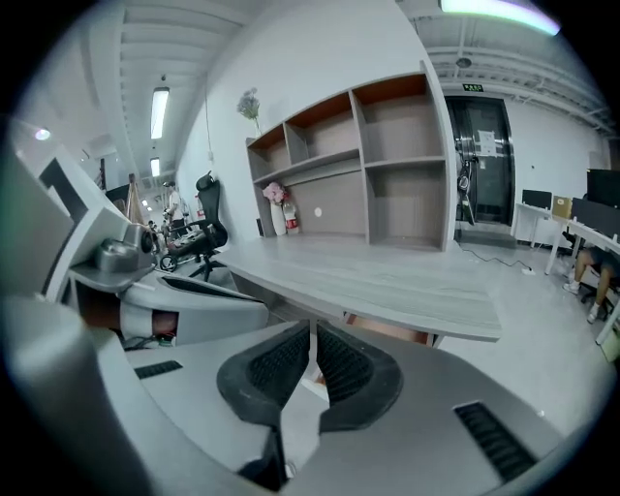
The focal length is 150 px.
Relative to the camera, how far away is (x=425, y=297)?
0.718 ft

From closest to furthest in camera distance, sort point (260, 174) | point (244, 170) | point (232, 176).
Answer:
point (260, 174) < point (244, 170) < point (232, 176)

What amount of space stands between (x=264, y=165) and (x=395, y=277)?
2.883 ft

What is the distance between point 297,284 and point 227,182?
1.395 metres

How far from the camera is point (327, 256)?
46.5cm

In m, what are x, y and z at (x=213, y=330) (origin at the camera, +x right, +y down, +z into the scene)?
(-0.061, 0.050, 0.073)

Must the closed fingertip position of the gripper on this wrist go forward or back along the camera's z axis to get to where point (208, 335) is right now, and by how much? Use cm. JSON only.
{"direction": "back", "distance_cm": 3.6}

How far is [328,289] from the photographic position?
30.3 cm

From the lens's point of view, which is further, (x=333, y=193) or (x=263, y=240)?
(x=263, y=240)

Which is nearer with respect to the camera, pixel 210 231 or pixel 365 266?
pixel 365 266

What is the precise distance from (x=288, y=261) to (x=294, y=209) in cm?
42.8

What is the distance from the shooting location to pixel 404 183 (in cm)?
46.4

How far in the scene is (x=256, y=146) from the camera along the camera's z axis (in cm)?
70.2

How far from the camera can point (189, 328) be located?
6.1 cm

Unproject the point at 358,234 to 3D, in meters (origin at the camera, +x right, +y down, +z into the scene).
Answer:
(0.209, -0.065, 0.638)

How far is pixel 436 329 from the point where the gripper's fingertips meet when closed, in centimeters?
20.4

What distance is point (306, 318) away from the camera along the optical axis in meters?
0.772

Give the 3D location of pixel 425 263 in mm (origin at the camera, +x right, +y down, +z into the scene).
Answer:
(291, 37, 320)

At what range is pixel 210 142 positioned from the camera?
122.1 centimetres

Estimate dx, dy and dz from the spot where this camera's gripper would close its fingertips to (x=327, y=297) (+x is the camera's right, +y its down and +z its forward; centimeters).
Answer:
(3.7, 4.2, 17.1)

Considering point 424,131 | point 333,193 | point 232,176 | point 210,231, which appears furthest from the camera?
point 210,231

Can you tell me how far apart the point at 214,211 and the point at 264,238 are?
926mm

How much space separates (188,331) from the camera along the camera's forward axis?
6.1 cm

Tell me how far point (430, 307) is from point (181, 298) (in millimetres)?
310

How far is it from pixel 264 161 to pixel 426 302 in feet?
3.177

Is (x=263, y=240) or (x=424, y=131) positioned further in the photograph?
(x=263, y=240)

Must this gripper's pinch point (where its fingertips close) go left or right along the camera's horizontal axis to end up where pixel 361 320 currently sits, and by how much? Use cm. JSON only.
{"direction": "right", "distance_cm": 13.2}
